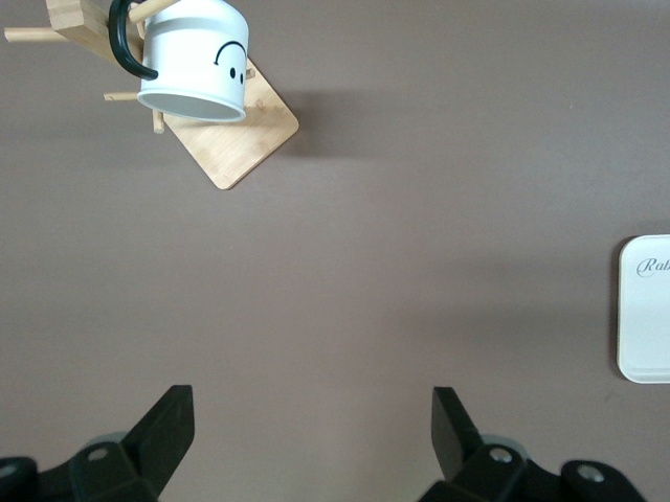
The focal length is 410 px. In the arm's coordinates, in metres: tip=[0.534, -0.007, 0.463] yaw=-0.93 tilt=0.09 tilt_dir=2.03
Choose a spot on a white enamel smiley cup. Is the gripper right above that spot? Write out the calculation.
White enamel smiley cup: at (192, 70)
Going straight down, the gripper lands at: (360, 273)
Offset right in the picture: about -0.121 m
Offset up in the picture: about 0.204 m
Picture right, in the arm's axes = (cos(yaw), sin(yaw)) = (cos(-0.93), sin(-0.93)) = (0.598, -0.802)
Picture up, in the arm's axes = (-sin(yaw), cos(yaw)) = (0.802, 0.598)
Move = offset right * picture right + offset up * picture up = -0.121 * (0.598, -0.802) + 0.204 * (0.802, 0.598) = (0.091, 0.219) m
Target = tip + move = (0.534, -0.007) + (0.091, 0.219) = (0.625, 0.212) m
Length of the move = sqrt(0.091^2 + 0.219^2) = 0.237 m
Lined up (within 0.02 m)? 0.237 >= 0.02, so no
